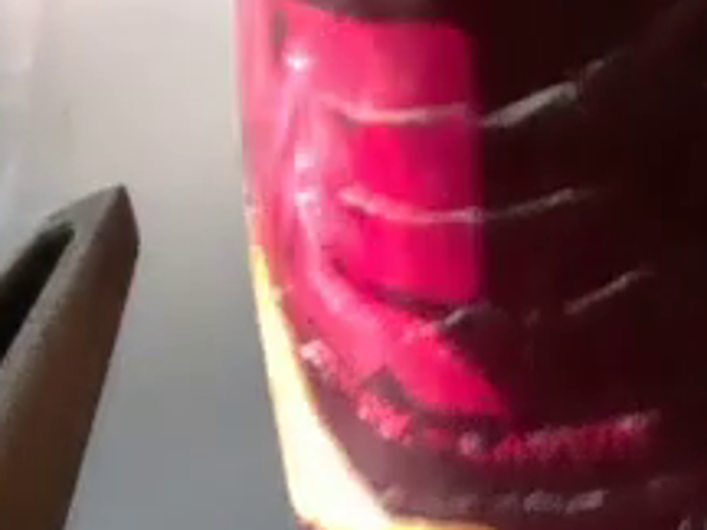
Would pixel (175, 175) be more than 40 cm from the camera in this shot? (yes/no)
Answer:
no
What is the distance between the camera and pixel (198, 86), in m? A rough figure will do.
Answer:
about 0.30 m
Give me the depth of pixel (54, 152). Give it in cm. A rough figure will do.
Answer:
about 29 cm
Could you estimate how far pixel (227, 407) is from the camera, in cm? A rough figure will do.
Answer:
about 22 cm
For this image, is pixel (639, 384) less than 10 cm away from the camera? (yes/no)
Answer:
yes
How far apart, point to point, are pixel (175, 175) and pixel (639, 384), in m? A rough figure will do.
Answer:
about 0.22 m
